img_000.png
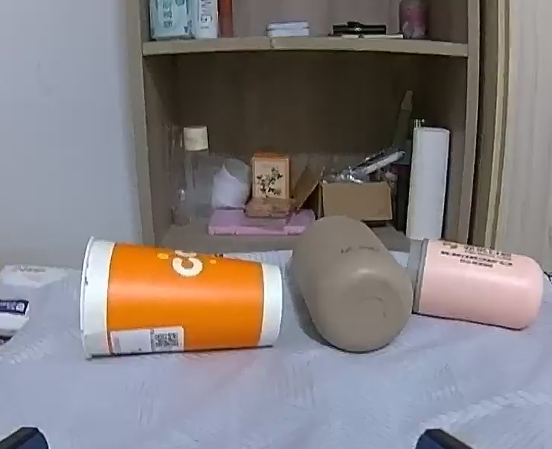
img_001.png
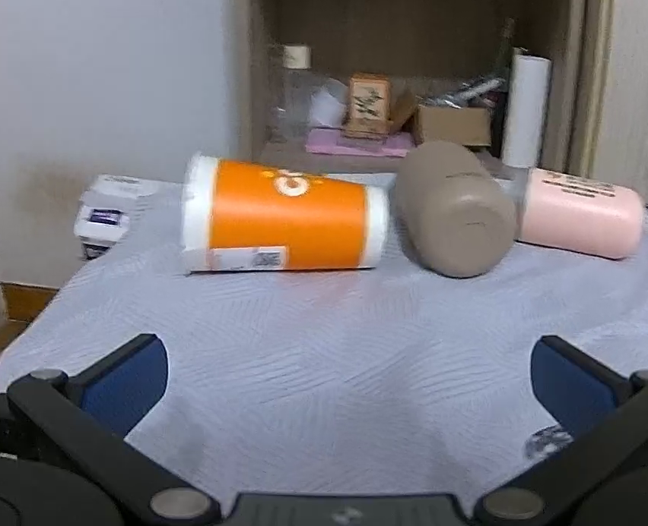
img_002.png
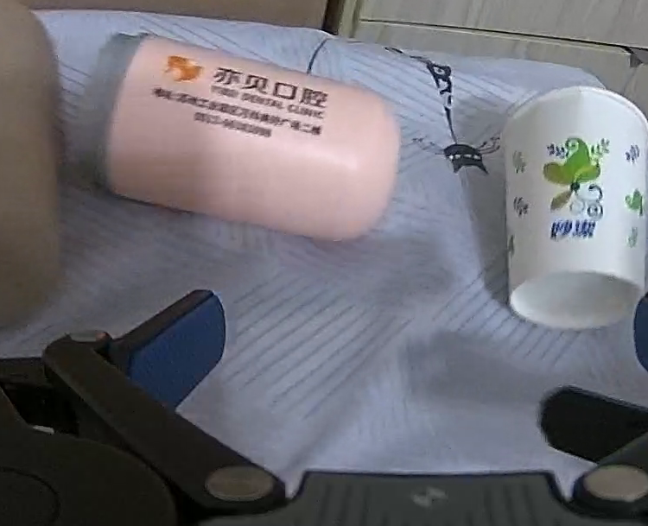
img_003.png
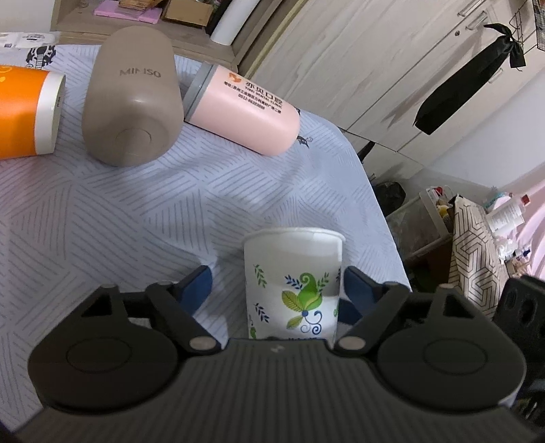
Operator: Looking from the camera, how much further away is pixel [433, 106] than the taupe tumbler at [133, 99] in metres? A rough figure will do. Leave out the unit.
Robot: 0.49
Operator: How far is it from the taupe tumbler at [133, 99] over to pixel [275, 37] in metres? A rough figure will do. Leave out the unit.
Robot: 0.47
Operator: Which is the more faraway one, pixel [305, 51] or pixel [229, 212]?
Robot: pixel [305, 51]
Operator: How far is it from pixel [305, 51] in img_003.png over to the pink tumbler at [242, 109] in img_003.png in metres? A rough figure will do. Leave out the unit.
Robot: 0.42
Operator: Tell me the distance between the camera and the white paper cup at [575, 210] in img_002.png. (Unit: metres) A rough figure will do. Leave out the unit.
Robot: 0.23
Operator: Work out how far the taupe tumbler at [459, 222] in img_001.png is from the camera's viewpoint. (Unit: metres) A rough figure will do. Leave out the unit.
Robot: 0.39
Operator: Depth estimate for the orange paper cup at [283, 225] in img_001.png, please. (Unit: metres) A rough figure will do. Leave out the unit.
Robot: 0.38
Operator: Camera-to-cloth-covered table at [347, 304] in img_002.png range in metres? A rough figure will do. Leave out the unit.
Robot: 0.24
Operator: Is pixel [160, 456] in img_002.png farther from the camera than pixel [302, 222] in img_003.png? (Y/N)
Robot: N
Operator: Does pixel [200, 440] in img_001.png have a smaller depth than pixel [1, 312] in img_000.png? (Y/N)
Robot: Y
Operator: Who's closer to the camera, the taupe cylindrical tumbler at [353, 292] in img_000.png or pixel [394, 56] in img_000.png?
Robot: taupe cylindrical tumbler at [353, 292] in img_000.png
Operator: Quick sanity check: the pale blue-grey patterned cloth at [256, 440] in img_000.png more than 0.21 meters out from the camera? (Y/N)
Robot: Y
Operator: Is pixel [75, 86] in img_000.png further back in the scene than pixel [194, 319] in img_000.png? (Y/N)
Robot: Y
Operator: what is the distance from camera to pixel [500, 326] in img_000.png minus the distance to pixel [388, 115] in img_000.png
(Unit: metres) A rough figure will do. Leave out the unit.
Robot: -0.64
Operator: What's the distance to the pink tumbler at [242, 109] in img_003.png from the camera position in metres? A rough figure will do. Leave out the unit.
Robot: 0.21
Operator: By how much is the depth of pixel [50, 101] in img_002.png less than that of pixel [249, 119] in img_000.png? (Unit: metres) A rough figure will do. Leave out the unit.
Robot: 0.88
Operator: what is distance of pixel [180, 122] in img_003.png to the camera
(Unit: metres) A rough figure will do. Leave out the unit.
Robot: 0.16
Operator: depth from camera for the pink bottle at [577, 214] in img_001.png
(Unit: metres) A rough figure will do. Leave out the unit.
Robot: 0.42
